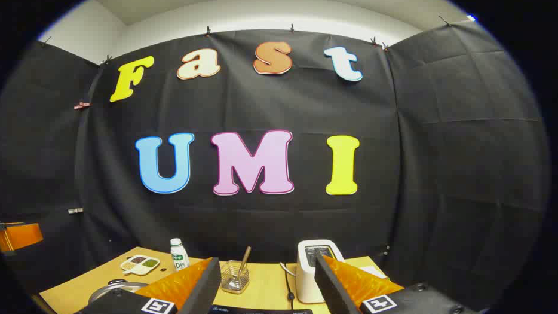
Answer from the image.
Pixel [217, 146] — depth? Roughly is fine. 85 cm.
Compute the depth of pixel [398, 194] in camera coordinates. Roughly is fine. 90 cm.
Camera-to-pixel [109, 111] range? Roughly is fine. 76 cm.
Can you tell how far pixel [146, 191] is from the camera? Roughly is fine. 80 cm.
What distance separates pixel [316, 60] from the camera? Roughly is fine. 95 cm.
Depth estimate for pixel [279, 223], please. Roughly is fine. 84 cm.
Quick one: depth of pixel [125, 71]? Roughly is fine. 81 cm.
